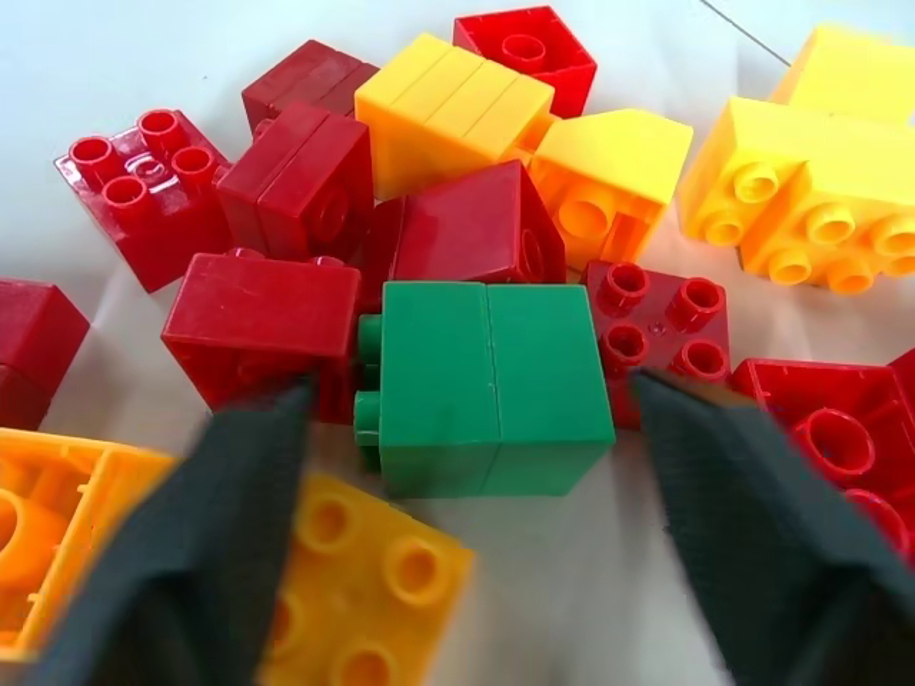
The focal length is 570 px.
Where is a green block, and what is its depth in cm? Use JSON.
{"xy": [554, 406], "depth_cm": 8.9}
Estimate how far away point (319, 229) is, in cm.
11.3
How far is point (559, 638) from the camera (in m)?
0.096
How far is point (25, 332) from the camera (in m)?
0.100
